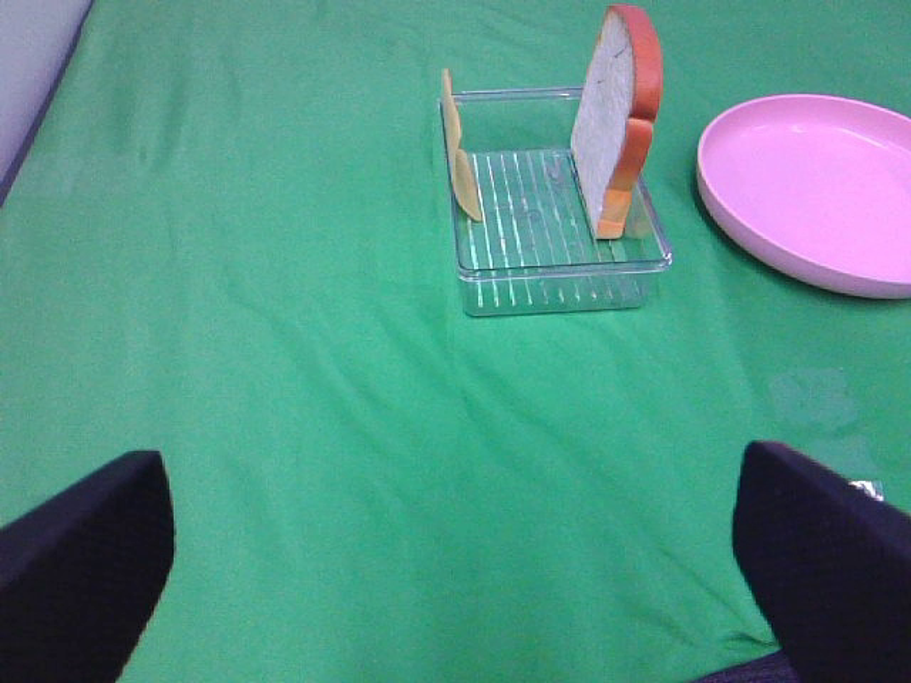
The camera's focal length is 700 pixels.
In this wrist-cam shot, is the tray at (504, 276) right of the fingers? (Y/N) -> Y.
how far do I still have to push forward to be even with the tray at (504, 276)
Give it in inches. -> 12 in.
